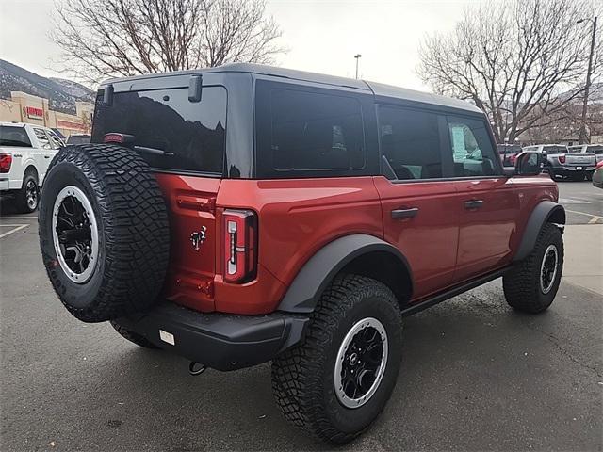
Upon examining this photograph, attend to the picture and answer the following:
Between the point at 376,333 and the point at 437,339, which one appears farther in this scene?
the point at 437,339

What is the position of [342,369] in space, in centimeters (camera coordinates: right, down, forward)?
(22, 76, 239)

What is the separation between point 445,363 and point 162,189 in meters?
2.34

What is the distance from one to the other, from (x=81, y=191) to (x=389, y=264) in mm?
1725

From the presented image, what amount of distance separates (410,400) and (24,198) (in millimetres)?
9821

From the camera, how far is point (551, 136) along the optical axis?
141ft

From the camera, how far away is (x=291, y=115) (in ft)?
7.52

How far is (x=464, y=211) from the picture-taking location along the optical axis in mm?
3260

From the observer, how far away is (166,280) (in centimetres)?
230

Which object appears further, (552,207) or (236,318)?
(552,207)

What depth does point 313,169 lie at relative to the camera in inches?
92.7

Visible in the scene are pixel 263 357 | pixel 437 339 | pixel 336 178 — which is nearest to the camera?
pixel 263 357

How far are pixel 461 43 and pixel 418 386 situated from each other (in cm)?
3056

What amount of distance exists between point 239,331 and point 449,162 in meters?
2.09

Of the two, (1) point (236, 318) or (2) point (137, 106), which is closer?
(1) point (236, 318)

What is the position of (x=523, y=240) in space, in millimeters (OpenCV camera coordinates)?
(1948, 128, 3971)

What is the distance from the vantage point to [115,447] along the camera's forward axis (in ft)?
7.70

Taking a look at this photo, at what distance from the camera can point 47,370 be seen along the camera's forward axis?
313 centimetres

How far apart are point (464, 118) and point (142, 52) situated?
1776cm

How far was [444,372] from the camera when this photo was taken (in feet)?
10.4

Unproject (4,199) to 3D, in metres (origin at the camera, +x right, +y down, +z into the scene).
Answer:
(-7.17, -0.65, 10.91)

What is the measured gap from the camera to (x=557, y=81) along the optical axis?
28375mm

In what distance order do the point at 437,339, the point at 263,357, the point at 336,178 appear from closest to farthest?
the point at 263,357 < the point at 336,178 < the point at 437,339
